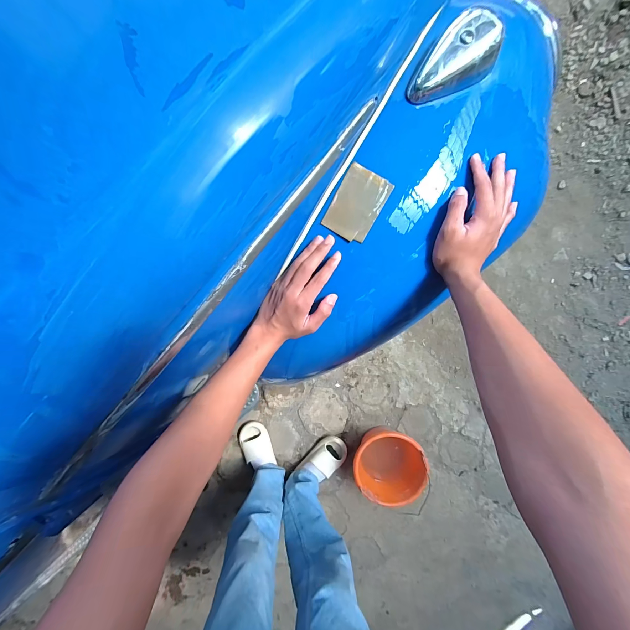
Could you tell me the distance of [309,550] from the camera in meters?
0.729

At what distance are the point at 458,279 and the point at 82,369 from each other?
41.6 centimetres

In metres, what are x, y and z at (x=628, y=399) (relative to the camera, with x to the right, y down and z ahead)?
(1.214, 0.327, 1.064)

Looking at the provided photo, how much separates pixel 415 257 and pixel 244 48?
29.2 centimetres

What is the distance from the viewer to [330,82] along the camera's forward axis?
0.264 meters

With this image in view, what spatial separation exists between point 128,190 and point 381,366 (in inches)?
38.31

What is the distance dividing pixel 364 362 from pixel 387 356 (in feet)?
0.307

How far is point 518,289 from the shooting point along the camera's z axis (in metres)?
1.066

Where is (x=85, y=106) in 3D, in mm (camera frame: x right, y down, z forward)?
(-172, -156, 206)

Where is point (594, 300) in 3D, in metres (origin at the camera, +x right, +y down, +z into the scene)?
(1.083, -0.057, 1.062)

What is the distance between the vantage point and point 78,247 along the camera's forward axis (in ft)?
0.715

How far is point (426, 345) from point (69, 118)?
110.4cm

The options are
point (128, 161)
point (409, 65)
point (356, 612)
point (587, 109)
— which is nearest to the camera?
point (128, 161)

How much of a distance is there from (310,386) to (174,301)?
2.840 feet

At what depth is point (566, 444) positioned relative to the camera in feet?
0.628

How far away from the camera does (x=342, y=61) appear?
266 millimetres

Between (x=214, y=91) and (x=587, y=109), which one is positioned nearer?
(x=214, y=91)

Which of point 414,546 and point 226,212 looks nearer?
point 226,212

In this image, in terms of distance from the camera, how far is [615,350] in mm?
1062

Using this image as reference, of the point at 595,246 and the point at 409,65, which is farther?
the point at 595,246

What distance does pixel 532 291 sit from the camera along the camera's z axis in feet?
3.482

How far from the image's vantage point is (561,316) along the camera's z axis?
1066mm

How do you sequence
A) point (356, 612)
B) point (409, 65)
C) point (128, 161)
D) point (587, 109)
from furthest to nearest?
point (587, 109) → point (356, 612) → point (409, 65) → point (128, 161)
